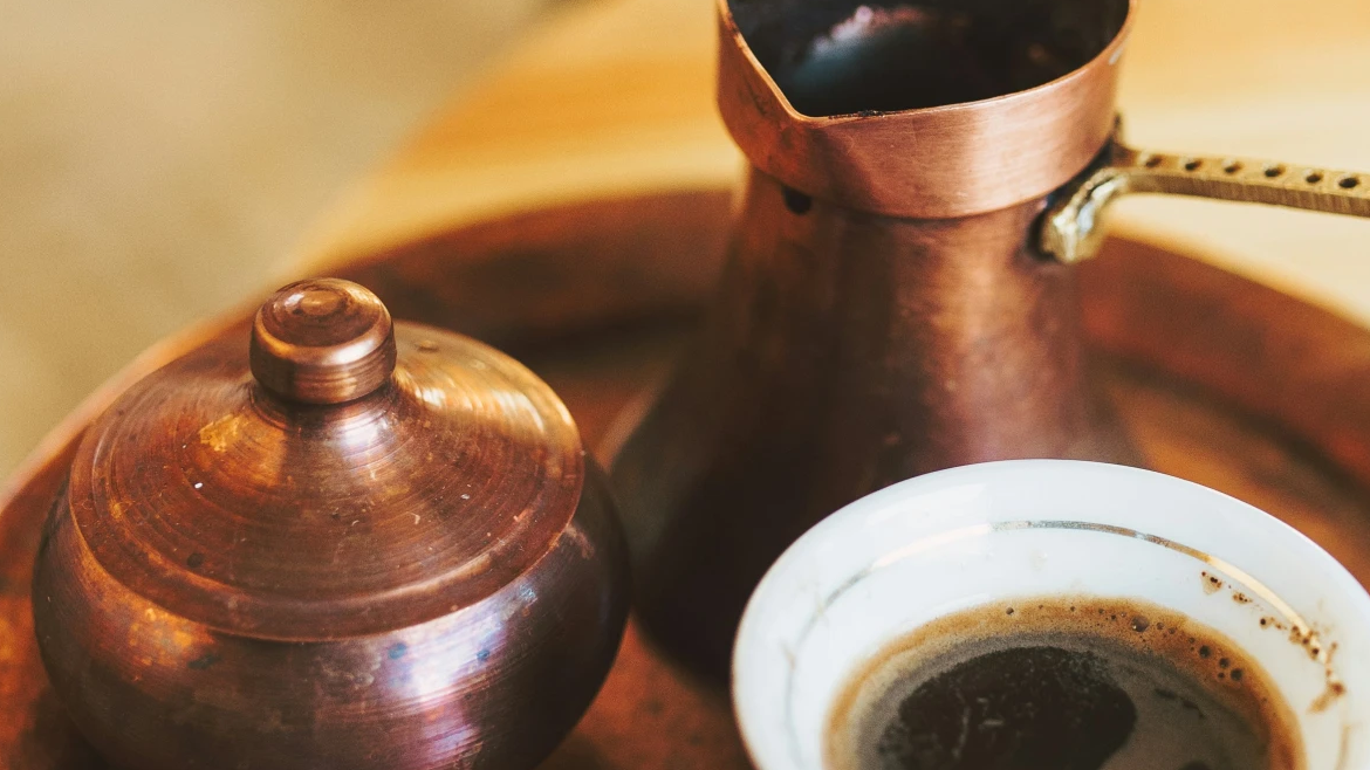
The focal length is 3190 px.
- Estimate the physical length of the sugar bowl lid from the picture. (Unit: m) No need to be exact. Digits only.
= 0.05
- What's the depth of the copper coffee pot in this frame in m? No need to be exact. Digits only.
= 0.35
